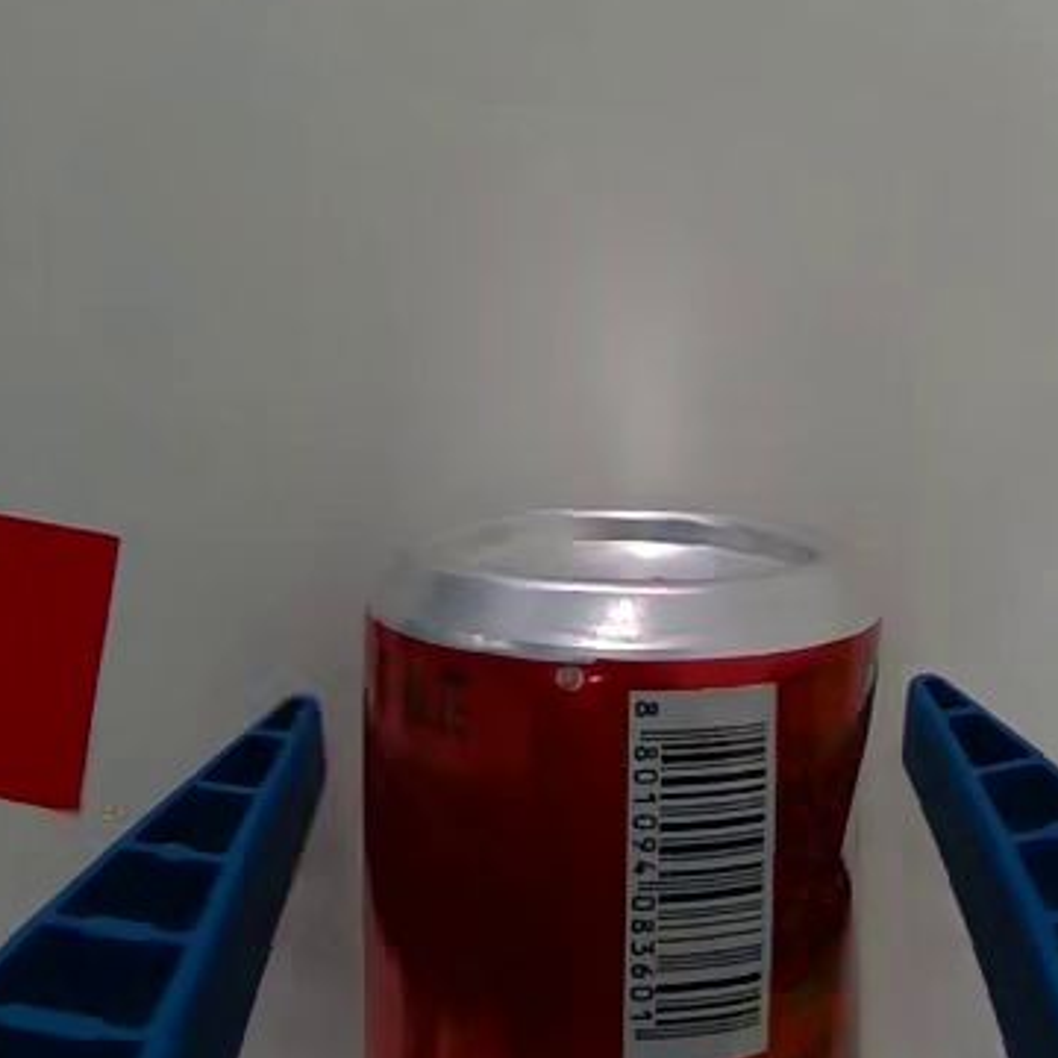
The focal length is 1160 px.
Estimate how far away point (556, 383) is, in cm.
14.6
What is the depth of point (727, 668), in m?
0.096
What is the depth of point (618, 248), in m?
0.145
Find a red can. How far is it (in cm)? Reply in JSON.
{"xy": [624, 912], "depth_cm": 9.5}
